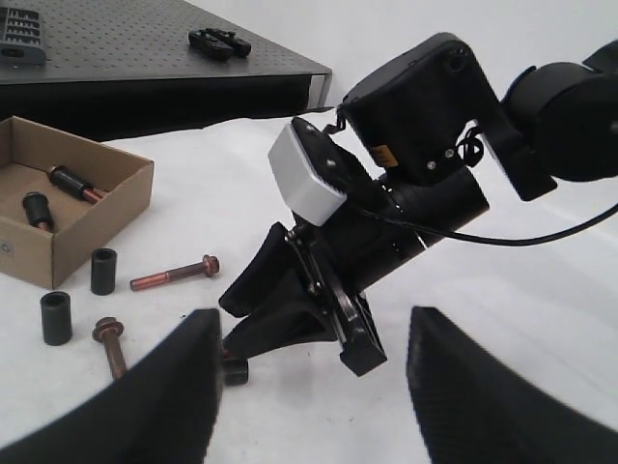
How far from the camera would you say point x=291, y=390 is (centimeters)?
Approx. 33.5 centimeters.
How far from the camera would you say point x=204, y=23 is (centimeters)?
Approx. 101.8 centimeters.
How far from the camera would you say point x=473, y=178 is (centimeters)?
Approx. 29.8 centimeters.
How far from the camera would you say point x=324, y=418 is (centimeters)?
Approx. 32.3 centimeters.
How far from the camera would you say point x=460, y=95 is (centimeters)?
Approx. 27.8 centimeters.
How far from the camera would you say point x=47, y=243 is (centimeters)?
Approx. 33.7 centimeters.
